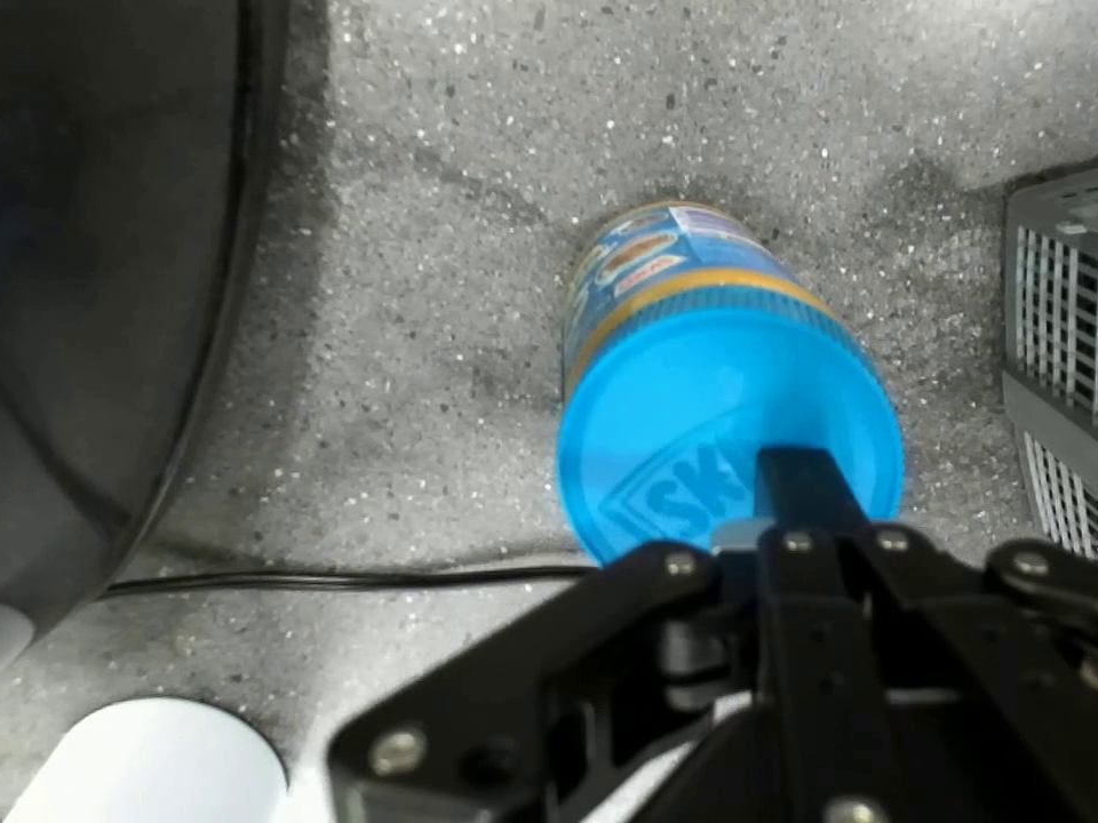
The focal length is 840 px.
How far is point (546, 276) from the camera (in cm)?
28.5
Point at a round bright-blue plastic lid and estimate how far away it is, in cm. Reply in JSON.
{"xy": [717, 381], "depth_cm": 16.5}
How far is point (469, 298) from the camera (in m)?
0.286
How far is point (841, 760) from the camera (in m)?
0.075
